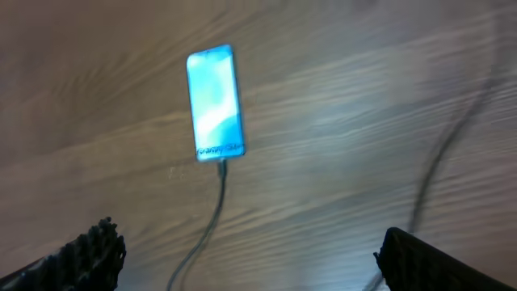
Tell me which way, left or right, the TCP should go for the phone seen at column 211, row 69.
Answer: Left
